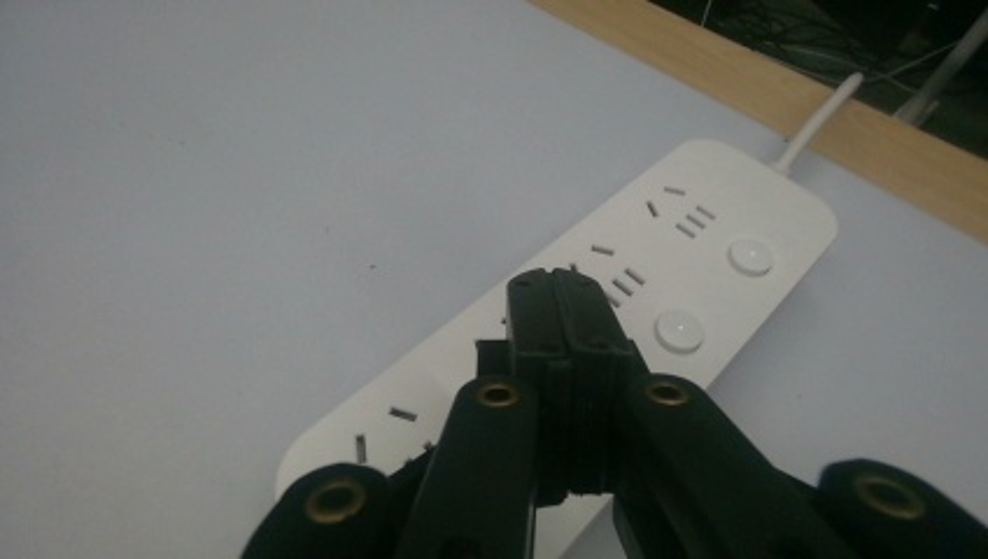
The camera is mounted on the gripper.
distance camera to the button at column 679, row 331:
15.3 cm
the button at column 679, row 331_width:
1.4 cm
